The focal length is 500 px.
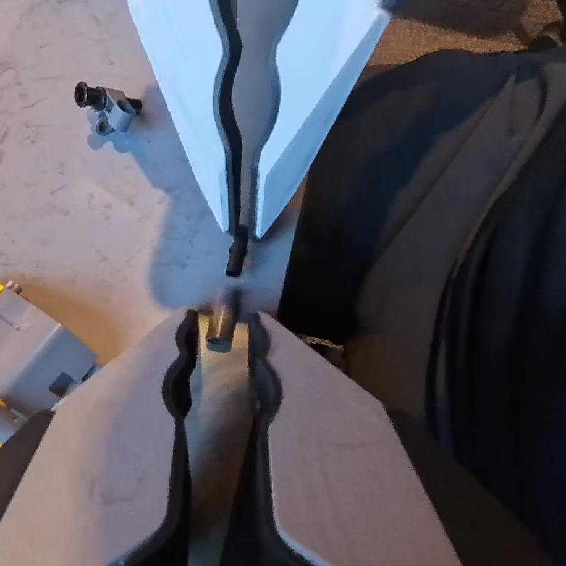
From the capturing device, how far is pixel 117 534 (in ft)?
0.209

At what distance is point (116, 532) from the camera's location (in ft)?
0.210

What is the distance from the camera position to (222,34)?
5.15 inches

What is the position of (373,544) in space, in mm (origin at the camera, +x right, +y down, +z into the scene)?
(12, 38, 67)

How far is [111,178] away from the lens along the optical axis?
0.175 meters

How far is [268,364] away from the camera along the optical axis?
10.6cm

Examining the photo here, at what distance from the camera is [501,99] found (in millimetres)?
303

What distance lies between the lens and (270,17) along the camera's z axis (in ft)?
0.679

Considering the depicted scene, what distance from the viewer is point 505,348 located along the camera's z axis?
21.2 centimetres

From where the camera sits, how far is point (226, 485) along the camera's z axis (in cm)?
13.3
